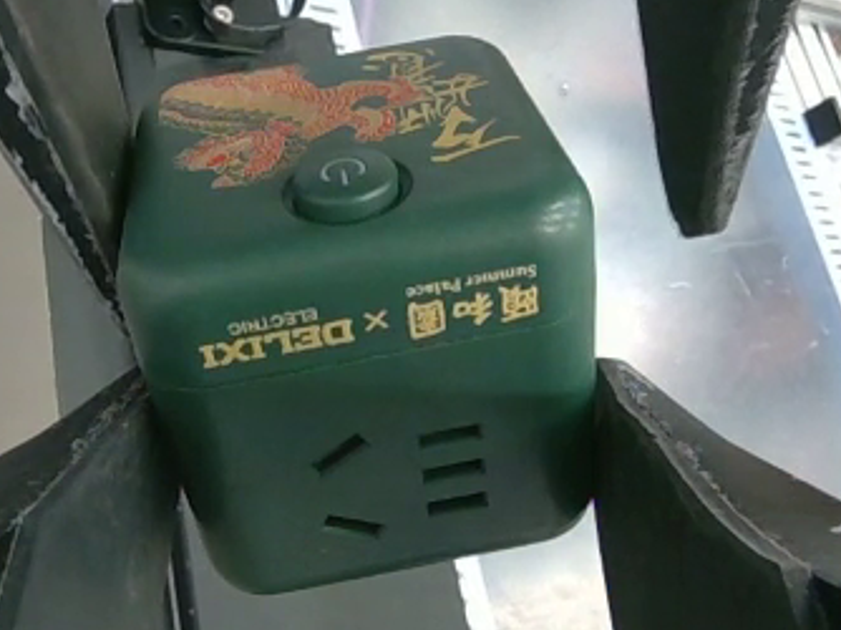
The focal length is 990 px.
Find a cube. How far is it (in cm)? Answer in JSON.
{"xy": [353, 308], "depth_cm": 11.2}
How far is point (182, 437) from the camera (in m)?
0.121
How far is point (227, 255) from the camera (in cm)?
11.0
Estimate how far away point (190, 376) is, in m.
0.114
